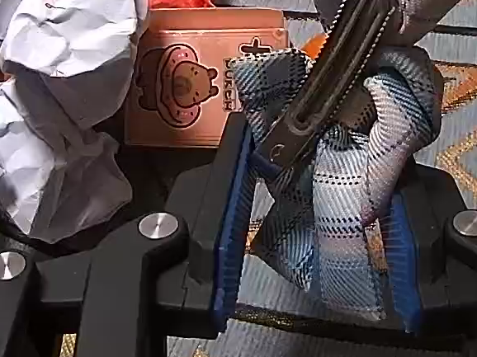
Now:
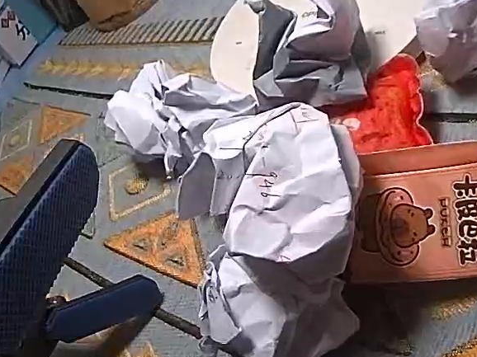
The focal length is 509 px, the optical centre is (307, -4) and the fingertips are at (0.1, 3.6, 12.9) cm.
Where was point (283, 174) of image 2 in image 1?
out of view
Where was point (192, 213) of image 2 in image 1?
out of view
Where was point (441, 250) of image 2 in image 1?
[222, 113]
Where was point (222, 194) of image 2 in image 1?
[5, 14]
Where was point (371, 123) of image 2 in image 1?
out of view
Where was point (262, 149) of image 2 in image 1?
out of view
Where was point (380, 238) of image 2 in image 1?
[159, 97]
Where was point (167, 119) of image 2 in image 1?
out of view
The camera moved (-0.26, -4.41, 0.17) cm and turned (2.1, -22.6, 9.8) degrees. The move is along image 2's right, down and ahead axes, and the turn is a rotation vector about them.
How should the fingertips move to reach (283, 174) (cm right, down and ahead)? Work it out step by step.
Same point in image 1: out of view, so can't triangulate
Depth by eye ~ 14.8 cm
Right of the camera ~ -0.7 cm
Down from the camera ~ 5.4 cm
From the fingertips = (right, down, depth) - fingertips = (-0.7, 5.4, 14.8) - (0.1, 3.6, 12.9) = (-0.8, 1.8, 1.9) cm
Would closing now pinch that exact spot? no
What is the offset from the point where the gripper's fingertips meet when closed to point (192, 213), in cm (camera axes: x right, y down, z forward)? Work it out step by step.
Same point in image 1: out of view, so can't triangulate
Depth by eye ~ 16.7 cm
Right of the camera ~ -4.1 cm
Down from the camera ~ 7.7 cm
From the fingertips = (right, down, depth) - fingertips = (-4.1, 7.7, 16.7) - (0.1, 3.6, 12.9) = (-4.2, 4.1, 3.8) cm
Would closing now pinch that exact spot? no
